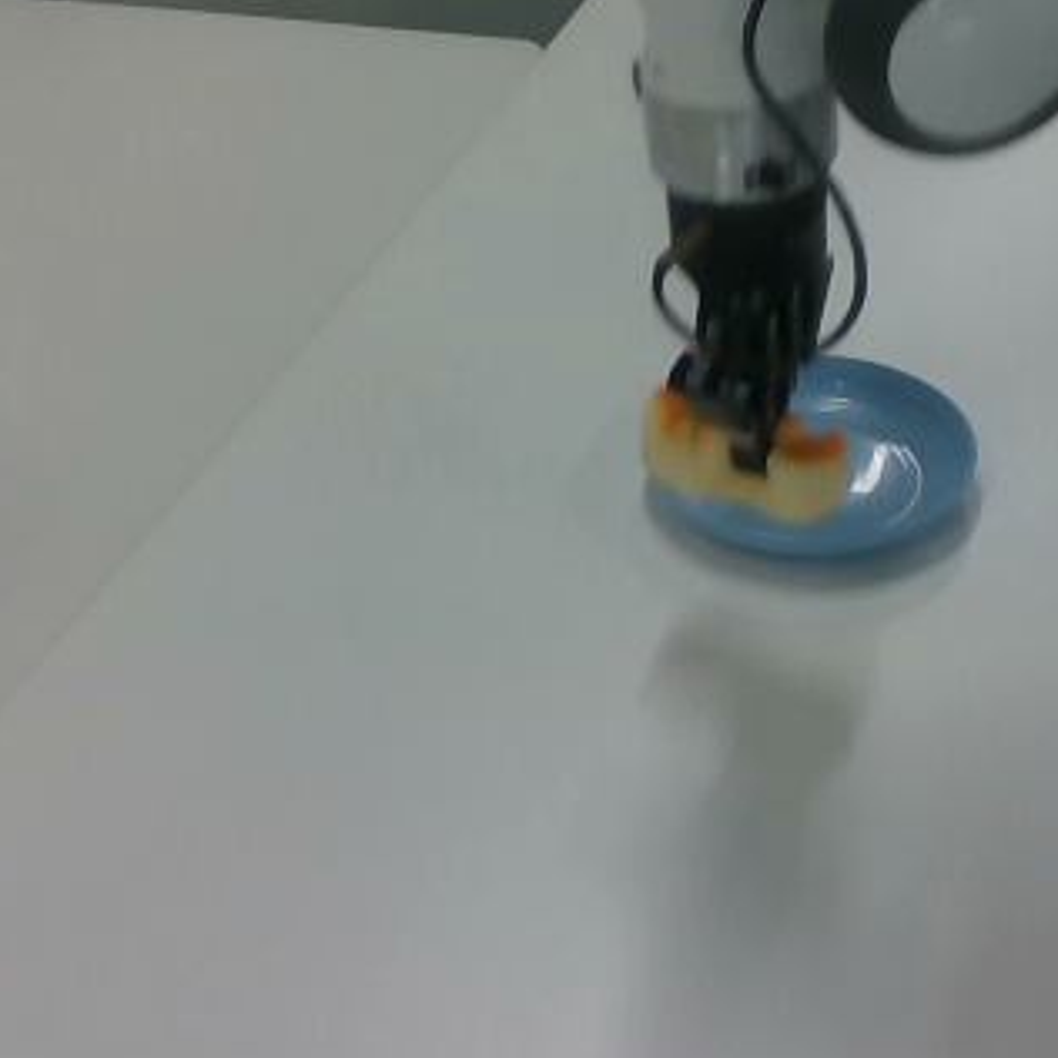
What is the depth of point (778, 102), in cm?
88.3
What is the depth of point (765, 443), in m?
1.032
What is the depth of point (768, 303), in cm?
98.7
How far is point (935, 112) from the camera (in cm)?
78.2
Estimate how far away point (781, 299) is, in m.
0.997
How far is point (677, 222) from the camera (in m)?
0.950
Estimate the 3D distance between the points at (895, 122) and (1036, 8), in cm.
6.8
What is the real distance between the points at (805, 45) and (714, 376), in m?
0.162
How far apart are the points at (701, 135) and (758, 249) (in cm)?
6.7
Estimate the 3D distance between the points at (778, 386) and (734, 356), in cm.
6.1
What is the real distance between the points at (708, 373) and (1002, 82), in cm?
23.4
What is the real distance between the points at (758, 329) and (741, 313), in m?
0.019
